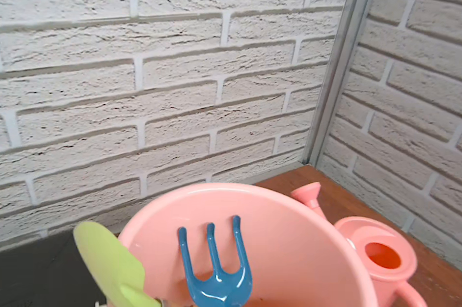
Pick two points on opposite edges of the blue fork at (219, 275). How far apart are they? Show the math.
Real size ≈ 7.2 cm
Edges: (187, 283), (250, 269)
Size in pixels = √((250 − 187)² + (283 − 269)²) = 65 px
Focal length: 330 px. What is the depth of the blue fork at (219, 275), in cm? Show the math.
Depth = focal length × real size / size in pixels = 330 × 7.2 / 65 = 36.6 cm
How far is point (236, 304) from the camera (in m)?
0.356
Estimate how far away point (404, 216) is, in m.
0.648
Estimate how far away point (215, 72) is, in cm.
54.9
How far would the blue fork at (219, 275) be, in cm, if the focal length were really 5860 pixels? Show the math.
Depth = focal length × real size / size in pixels = 5860 × 7.2 / 65 = 649.1 cm
